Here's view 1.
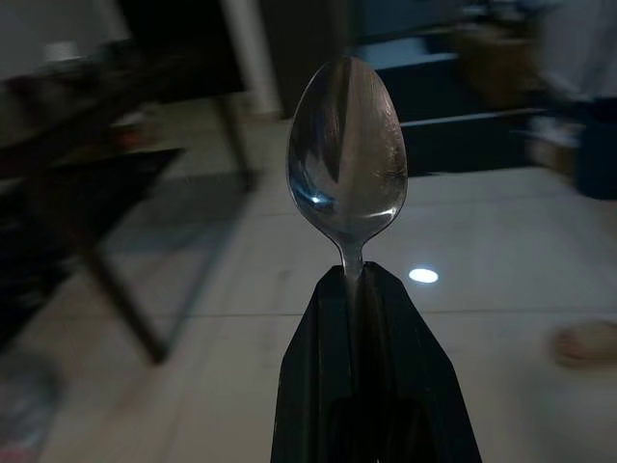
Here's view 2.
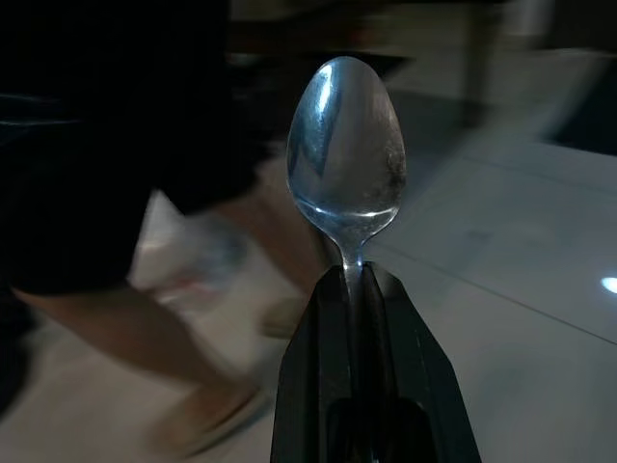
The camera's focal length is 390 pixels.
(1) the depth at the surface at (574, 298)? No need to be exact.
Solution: About 89 centimetres
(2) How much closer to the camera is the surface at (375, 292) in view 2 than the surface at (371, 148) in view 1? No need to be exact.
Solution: 3 centimetres
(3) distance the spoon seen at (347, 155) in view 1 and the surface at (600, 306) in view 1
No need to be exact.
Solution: About 111 centimetres
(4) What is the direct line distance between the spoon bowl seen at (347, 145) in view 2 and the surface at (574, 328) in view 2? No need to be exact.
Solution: About 96 centimetres
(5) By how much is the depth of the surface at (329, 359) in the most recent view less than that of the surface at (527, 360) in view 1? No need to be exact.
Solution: 81 centimetres
